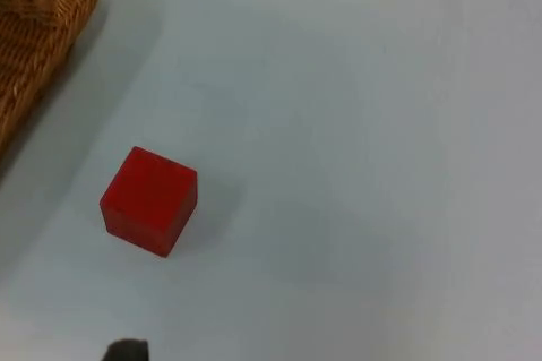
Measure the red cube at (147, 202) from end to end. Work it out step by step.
Real size ≈ 6.3 cm
Opposite edges: (130, 241), (167, 159)
Size in pixels = √((167 - 130)² + (241 - 159)²) = 90 px
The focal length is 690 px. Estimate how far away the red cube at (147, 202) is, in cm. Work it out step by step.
Depth = focal length · real size / size in pixels = 690 · 6.3 / 90 = 48.3 cm
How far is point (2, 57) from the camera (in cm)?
55.5
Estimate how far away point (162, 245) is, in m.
0.463
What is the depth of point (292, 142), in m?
0.523
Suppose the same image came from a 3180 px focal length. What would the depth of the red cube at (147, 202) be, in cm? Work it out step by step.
Depth = focal length · real size / size in pixels = 3180 · 6.3 / 90 = 222.6 cm
